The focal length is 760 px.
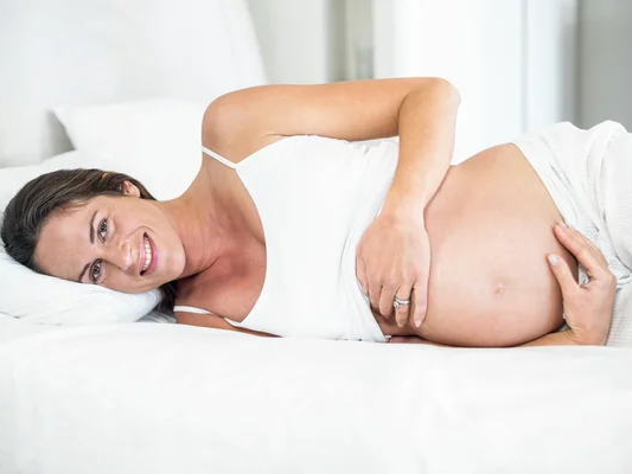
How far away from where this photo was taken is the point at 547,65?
310 cm

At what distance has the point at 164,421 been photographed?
85cm

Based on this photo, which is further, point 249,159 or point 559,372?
point 249,159

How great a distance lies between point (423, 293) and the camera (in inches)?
43.1

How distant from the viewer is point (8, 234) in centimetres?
135

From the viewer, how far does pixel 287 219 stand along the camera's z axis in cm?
121

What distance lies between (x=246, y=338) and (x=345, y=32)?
1884mm

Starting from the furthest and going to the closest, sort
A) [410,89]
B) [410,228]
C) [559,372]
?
[410,89] → [410,228] → [559,372]

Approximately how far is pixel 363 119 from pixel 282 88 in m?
0.15

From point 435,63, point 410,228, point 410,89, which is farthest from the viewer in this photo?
point 435,63

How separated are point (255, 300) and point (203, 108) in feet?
3.44

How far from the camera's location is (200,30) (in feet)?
7.64

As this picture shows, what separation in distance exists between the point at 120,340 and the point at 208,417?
0.25 meters

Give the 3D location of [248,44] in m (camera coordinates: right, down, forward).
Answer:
(-0.22, -0.63, 2.51)

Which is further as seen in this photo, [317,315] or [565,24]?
[565,24]

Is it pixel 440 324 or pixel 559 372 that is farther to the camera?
pixel 440 324

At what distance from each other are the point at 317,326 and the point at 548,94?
7.50 feet

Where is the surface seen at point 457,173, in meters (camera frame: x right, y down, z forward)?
(0.23, -0.10, 1.25)

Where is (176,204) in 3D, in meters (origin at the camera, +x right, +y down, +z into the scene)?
(-0.26, -0.06, 1.42)

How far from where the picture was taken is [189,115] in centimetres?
207

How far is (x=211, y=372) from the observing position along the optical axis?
0.88m

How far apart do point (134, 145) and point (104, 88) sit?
271 millimetres

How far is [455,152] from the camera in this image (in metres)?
2.74
